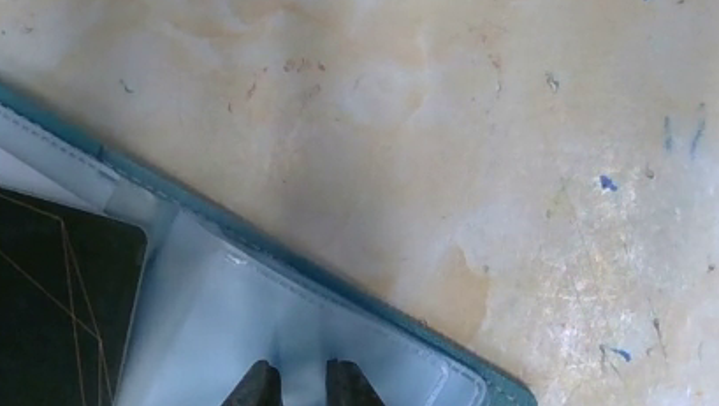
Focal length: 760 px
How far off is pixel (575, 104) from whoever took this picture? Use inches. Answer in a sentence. The range from the camera to pixel (575, 104) is 5.8 inches.
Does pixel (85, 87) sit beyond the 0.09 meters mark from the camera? Yes
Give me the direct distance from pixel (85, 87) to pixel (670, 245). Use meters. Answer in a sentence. The estimated distance from pixel (670, 245) to pixel (85, 87) is 0.118 meters.
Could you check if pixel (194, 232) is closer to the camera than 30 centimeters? Yes
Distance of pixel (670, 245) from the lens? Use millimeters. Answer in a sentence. Pixel (670, 245) lies at roughly 149 millimeters from the camera.
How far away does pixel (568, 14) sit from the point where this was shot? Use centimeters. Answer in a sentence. The range from the camera to pixel (568, 14) is 14.5 centimeters.
